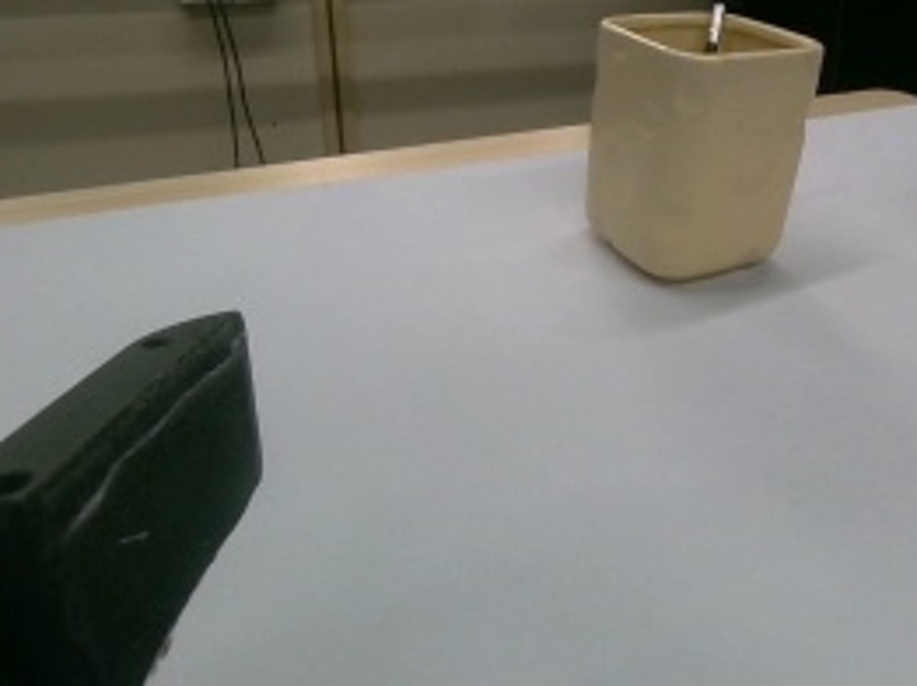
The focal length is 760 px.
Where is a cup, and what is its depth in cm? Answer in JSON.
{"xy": [698, 113], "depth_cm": 31.3}
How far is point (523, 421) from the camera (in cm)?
27.2
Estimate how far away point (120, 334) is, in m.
0.309
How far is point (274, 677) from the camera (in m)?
0.185
